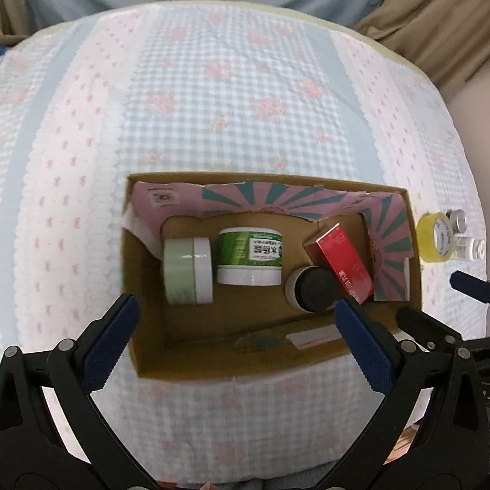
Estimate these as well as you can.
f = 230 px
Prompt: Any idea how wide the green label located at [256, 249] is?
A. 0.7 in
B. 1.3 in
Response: B.

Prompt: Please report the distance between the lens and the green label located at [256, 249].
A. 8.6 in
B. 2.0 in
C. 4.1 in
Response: A.

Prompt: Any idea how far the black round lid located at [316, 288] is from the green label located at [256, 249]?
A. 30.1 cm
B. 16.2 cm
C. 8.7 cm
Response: C.

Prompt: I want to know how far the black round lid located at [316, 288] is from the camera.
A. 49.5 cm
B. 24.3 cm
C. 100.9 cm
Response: B.

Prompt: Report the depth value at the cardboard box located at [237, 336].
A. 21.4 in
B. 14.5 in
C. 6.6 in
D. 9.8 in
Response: D.

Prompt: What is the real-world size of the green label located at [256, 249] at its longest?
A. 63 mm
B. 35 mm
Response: A.

